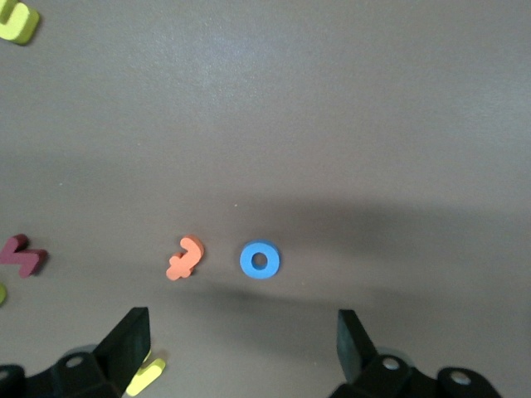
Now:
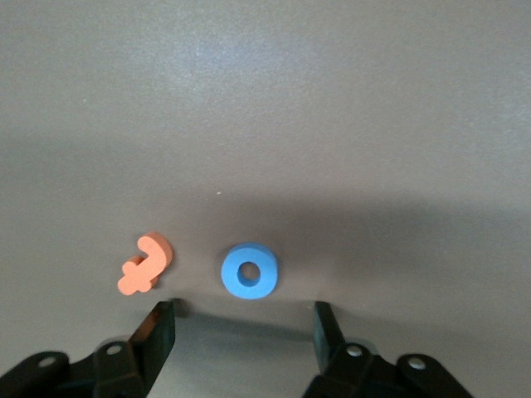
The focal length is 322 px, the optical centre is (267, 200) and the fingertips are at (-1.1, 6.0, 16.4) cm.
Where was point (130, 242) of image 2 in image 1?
[173, 242]
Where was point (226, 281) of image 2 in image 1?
[243, 267]
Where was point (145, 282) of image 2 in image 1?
[186, 270]
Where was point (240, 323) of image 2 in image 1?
[254, 296]
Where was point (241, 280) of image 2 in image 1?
[254, 265]
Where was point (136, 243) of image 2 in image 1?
[179, 243]
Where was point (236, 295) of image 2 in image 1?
[251, 276]
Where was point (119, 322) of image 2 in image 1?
[167, 300]
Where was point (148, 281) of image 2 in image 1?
[187, 269]
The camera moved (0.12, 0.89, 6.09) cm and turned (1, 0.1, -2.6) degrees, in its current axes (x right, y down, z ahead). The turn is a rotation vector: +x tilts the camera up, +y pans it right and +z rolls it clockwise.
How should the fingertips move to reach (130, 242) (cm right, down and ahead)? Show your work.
Match in image 1: (173, 242)
Lens distortion: small
With the camera's turn undone = (173, 242) rotated by (-1, -0.1, 2.6) degrees = (170, 243)
Parallax in x = 170 - 130 = 40 px
Pixels from centre = 170 - 267 = -97 px
Depth = (focal length · move right - pixels from centre · move ahead) / parallax = (322 · 0.12 - (-97) · 6.09) / 40 = (38.64 - (-590.73)) / 40 = 629.37 / 40 = 15.7 cm
Right of the camera = (x - centre x) · depth / focal length = (130 - 267) · 15.7 / 322 = -6.7 cm
Down from the camera = (y - centre y) · depth / focal length = (242 - 200) · 15.7 / 322 = 2.0 cm
Offset = (right, down, depth) - fingertips = (-6.7, 2.0, 15.7) - (-1.1, 6.0, 16.4) = (-5.6, -4.0, -0.7) cm
If I closed now, would that point be between the fingertips? no
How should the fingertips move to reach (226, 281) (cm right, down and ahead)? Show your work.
Match in image 1: (243, 267)
Lens distortion: small, but the shift is too small to rely on once the turn is undone
Depth ≈ 14.4 cm
Right of the camera = (x - centre x) · depth / focal length = (226 - 267) · 14.4 / 322 = -1.8 cm
Down from the camera = (y - centre y) · depth / focal length = (281 - 200) · 14.4 / 322 = 3.6 cm
Offset = (right, down, depth) - fingertips = (-1.8, 3.6, 14.4) - (-1.1, 6.0, 16.4) = (-0.7, -2.4, -2.0) cm
If I closed now, would that point be between the fingertips? no
